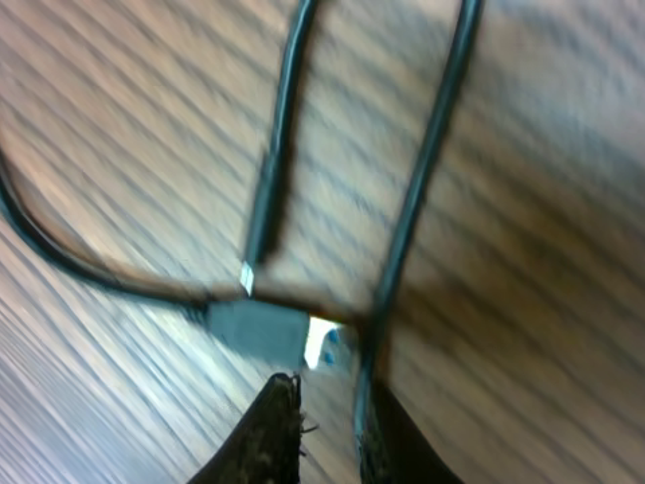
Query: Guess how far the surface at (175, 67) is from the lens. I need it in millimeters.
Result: Approximately 116 millimeters
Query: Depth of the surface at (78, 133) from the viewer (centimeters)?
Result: Approximately 12.8 centimeters
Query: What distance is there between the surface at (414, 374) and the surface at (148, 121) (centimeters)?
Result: Approximately 10.1 centimeters
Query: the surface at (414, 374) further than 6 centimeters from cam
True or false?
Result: True
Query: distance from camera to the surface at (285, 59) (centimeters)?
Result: Approximately 10.8 centimeters
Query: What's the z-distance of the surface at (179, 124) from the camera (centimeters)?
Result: Approximately 12.0 centimeters
